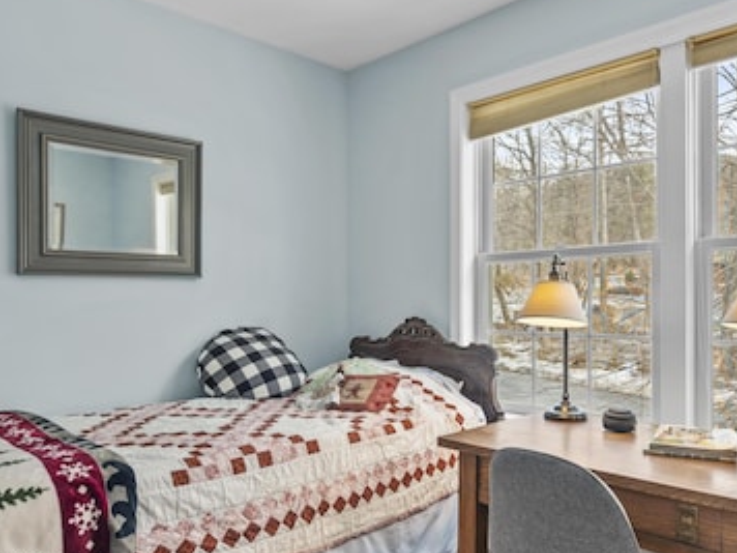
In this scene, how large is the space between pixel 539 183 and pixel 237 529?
193 centimetres

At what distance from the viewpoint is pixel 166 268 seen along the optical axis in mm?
2934

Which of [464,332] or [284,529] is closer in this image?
[284,529]

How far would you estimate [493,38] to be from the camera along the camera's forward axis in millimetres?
2911

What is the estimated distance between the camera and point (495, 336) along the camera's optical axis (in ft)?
9.67

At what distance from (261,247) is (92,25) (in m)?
1.21

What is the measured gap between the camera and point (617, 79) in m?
2.45

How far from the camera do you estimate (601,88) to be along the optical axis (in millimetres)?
2508

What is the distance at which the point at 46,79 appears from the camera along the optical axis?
266 centimetres

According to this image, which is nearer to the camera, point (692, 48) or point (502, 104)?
point (692, 48)

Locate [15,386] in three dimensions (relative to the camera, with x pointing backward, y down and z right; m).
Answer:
(-2.52, 0.43, -1.37)

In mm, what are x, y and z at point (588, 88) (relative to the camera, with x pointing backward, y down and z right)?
(-2554, -768, 910)

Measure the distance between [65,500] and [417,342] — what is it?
6.00 ft

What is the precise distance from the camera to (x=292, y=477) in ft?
6.53

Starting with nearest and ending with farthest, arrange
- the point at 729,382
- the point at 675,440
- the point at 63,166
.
the point at 675,440, the point at 729,382, the point at 63,166

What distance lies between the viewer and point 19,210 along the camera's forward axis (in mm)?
2553

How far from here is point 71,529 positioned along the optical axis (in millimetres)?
1506

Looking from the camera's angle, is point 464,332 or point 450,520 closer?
point 450,520

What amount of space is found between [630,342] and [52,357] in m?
2.33

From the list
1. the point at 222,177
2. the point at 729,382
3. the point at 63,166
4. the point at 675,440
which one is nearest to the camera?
the point at 675,440

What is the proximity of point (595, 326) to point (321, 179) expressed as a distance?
1.75 metres

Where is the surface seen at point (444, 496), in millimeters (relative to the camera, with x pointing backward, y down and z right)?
(-2408, 868, 303)

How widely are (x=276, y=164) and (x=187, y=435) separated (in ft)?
5.55
